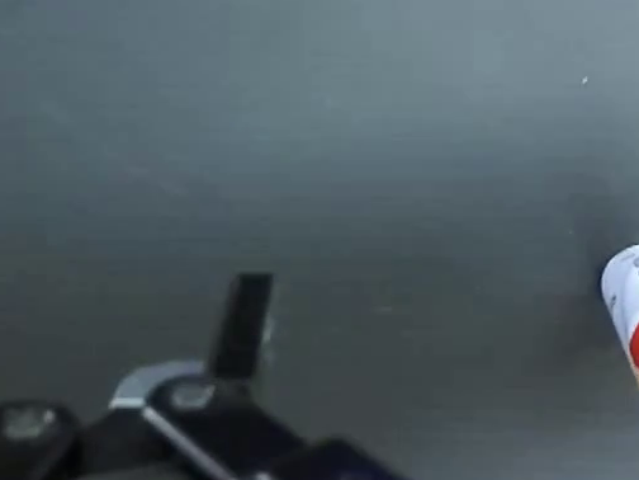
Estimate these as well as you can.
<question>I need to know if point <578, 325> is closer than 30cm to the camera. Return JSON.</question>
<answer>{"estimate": false}</answer>
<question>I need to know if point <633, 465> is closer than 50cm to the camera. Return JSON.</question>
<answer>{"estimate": false}</answer>
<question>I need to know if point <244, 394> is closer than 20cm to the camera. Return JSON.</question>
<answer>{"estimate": true}</answer>
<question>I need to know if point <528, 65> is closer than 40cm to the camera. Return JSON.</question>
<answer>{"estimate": false}</answer>
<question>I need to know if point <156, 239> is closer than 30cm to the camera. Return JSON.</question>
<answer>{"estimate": false}</answer>
